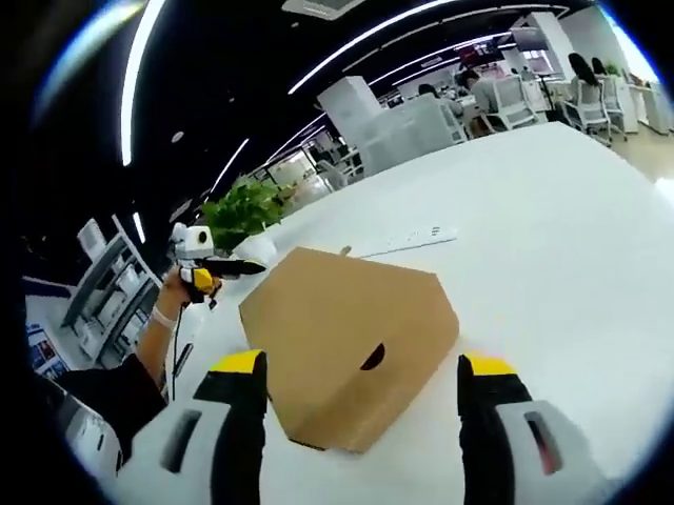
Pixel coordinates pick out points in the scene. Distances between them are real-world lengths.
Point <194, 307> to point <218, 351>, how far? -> approx. 91.1 centimetres
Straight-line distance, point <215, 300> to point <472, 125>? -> approx. 298.1 centimetres
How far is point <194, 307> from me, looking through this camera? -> approx. 110.2 centimetres
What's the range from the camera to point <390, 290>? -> approx. 16.9 centimetres
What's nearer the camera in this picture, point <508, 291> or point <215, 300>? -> point <508, 291>
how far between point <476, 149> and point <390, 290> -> approx. 64.6 centimetres
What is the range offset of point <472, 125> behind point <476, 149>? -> approx. 148.9 centimetres
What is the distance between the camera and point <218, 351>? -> approx. 46.7 centimetres
